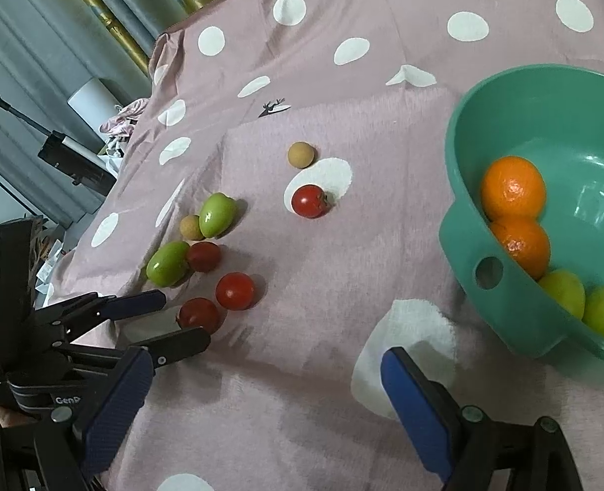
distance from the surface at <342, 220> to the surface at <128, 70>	51.1 inches
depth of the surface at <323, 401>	5.1 inches
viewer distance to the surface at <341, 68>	16.4 inches
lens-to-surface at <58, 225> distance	75.0 inches
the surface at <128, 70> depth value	38.9 inches
